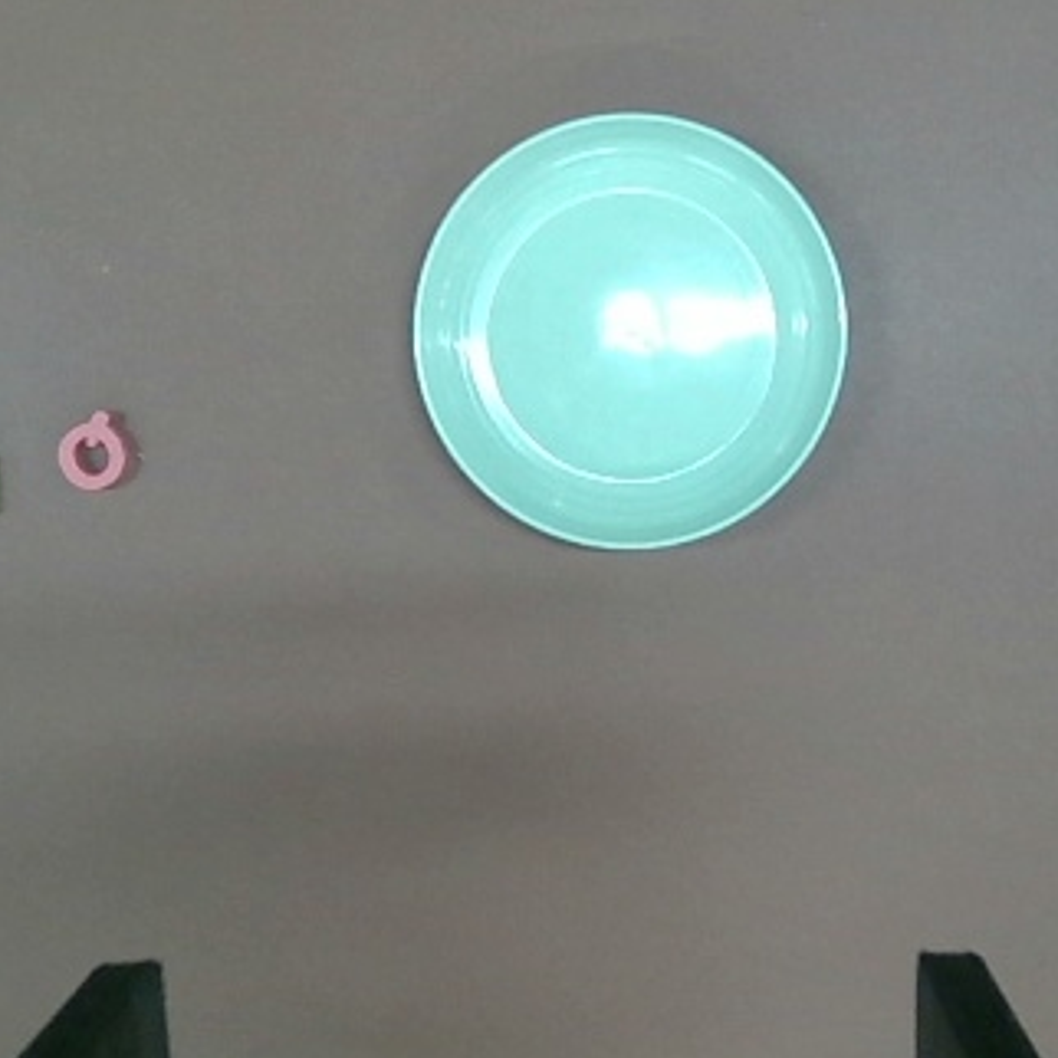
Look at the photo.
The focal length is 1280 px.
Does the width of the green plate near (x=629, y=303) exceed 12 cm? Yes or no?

Yes.

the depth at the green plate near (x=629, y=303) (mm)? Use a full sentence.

The distance between the lens and the green plate near (x=629, y=303) is 600 mm.

